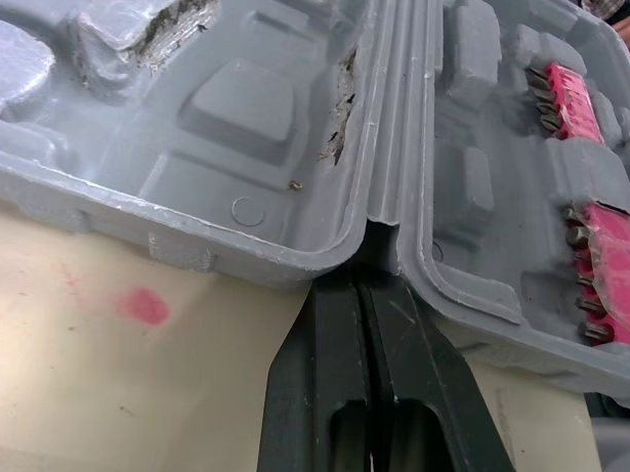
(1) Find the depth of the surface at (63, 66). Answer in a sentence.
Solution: The distance from the camera to the surface at (63, 66) comes out to 9.5 centimetres.
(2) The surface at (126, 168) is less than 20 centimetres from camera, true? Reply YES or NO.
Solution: YES
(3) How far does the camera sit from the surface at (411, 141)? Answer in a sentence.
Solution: Looking through the camera, the surface at (411, 141) is about 10.2 centimetres away.
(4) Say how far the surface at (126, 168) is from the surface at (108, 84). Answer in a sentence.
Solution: The distance separating the surface at (126, 168) and the surface at (108, 84) is roughly 2.0 centimetres.
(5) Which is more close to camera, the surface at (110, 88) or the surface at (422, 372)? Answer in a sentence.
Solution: Checking the surface at (110, 88) against the surface at (422, 372), the one with less depth is the surface at (422, 372).
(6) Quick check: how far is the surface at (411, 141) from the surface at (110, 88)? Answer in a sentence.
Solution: distance from the surface at (411, 141) to the surface at (110, 88) is roughly 7.3 centimetres
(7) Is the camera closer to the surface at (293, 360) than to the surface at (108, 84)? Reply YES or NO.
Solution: YES
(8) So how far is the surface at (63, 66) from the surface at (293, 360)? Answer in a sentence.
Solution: The real-world distance between the surface at (63, 66) and the surface at (293, 360) is approximately 8.7 centimetres.
